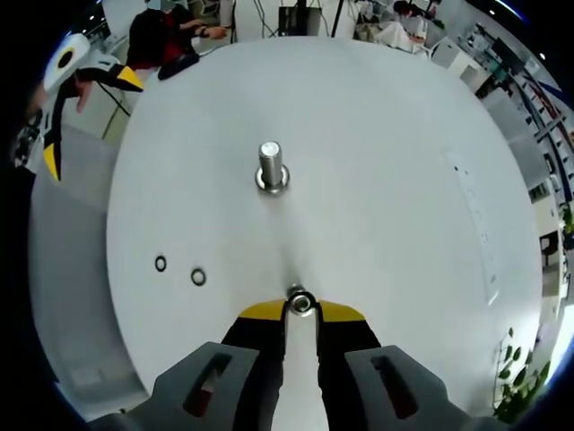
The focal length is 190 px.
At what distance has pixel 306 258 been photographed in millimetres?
189

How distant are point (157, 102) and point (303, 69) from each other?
29.5 cm

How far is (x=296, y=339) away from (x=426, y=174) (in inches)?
10.95

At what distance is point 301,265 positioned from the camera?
18.7 centimetres

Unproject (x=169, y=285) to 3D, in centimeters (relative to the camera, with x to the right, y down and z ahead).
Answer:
(-13.8, 7.4, 17.2)

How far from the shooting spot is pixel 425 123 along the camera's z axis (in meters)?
0.26

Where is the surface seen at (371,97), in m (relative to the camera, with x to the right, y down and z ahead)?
(0.139, -0.217, 0.267)

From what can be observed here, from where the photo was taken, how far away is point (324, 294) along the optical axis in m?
0.18

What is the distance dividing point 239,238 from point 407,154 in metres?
0.26

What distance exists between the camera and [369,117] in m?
0.25

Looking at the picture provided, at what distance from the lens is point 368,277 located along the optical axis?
0.19 meters

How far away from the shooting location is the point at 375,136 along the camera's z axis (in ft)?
0.78

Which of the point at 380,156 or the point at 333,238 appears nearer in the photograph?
the point at 333,238

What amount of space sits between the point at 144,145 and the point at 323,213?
0.29 meters

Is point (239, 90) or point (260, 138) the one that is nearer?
point (260, 138)

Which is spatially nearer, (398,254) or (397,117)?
(398,254)

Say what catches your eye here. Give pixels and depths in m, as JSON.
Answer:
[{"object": "small upright bolt", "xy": [300, 301], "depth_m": 0.120}]

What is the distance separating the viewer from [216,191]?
0.20 metres
